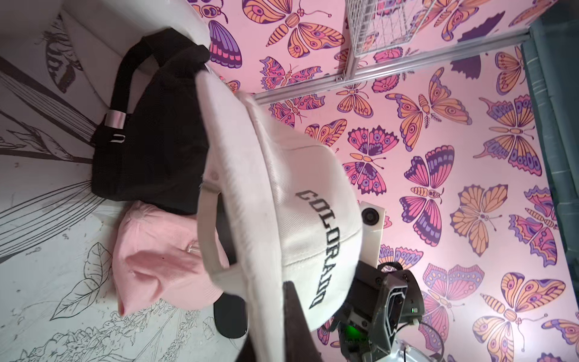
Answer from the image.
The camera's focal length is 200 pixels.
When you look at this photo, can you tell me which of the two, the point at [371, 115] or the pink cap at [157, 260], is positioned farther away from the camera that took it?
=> Measured from the camera, the farther of the point at [371, 115] and the pink cap at [157, 260] is the point at [371, 115].
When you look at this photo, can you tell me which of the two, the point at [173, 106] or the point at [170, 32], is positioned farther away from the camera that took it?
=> Measured from the camera, the farther of the point at [173, 106] and the point at [170, 32] is the point at [170, 32].
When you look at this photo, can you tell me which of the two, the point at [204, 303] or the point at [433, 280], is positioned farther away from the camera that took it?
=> Measured from the camera, the farther of the point at [204, 303] and the point at [433, 280] is the point at [433, 280].
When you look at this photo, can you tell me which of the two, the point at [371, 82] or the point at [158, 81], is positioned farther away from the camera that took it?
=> Measured from the camera, the farther of the point at [371, 82] and the point at [158, 81] is the point at [371, 82].
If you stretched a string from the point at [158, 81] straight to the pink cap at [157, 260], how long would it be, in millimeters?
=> A string stretched from the point at [158, 81] to the pink cap at [157, 260] would measure 201 mm.
